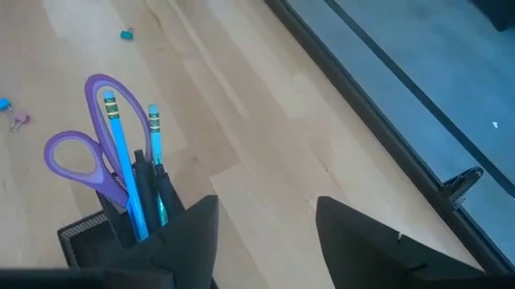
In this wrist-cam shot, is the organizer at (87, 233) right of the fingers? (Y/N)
N
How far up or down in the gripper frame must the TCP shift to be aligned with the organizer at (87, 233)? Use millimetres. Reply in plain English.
The gripper's vertical error to the organizer at (87, 233), expressed in its own frame, is 104 mm down.
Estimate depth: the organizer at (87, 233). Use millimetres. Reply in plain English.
The organizer at (87, 233) lies at roughly 282 mm from the camera.
